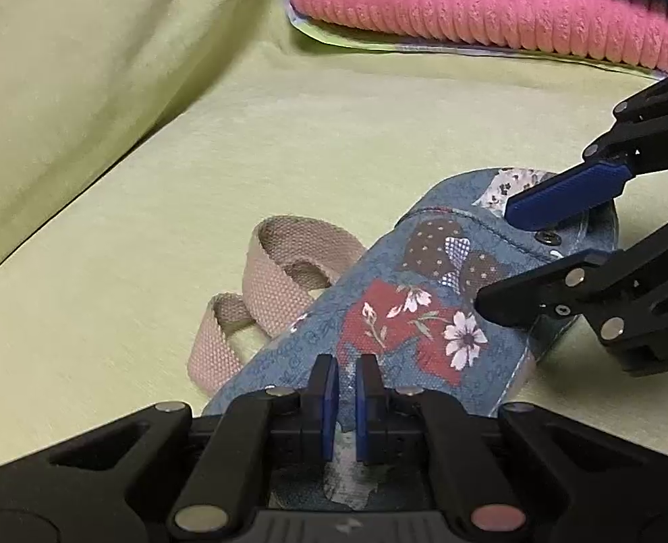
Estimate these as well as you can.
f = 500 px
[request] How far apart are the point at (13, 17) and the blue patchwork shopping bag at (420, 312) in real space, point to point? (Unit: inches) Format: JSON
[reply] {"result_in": 17.3}
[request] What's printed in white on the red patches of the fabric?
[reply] White flowers are printed on the red patches.
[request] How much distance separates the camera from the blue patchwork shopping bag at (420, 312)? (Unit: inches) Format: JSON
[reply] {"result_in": 7.1}
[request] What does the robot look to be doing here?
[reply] It seems to be handling a fabric item with its grippers, maybe to fold it or pick it up.
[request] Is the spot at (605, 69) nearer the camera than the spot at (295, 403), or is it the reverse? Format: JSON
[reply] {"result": "spot at (295, 403)"}
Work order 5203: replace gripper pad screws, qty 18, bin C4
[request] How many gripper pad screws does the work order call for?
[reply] It calls for 18 screws.
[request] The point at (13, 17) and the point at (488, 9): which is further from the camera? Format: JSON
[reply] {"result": "point at (488, 9)"}
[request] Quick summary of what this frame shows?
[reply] Black robot grippers are at a blue printed fabric item with a beige strap, lying on a pale green cloth-covered surface with something pink and ribbed behind it.
